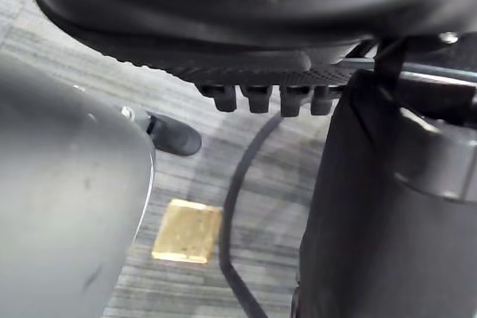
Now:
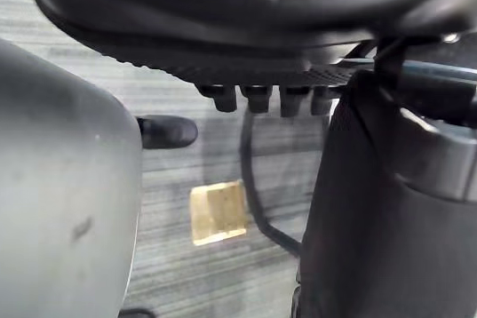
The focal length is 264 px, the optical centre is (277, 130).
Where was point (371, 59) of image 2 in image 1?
on the gripper
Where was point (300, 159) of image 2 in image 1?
[286, 208]
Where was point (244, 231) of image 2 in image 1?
[204, 261]
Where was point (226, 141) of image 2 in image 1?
[223, 165]
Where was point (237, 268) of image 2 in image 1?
[183, 297]
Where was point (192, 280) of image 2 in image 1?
[134, 292]
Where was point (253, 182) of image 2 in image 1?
[232, 215]
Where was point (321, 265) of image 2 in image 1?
on the gripper
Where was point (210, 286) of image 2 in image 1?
[148, 305]
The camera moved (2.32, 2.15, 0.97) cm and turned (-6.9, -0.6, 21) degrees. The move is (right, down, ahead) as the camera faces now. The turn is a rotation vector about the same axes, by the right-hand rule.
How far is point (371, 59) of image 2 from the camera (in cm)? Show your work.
Same point in image 1: it moves with the camera, so can't triangulate
Depth ≈ 6.8 cm
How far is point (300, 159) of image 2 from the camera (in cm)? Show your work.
Same point in image 1: (286, 208)
Lens distortion: small
Corrected for the turn = (286, 208) rotated by (6.9, 0.6, -21) degrees = (309, 167)
Shift in x = 309 − 300 = 9 px, too small to triangulate
Depth ≈ 69.6 cm
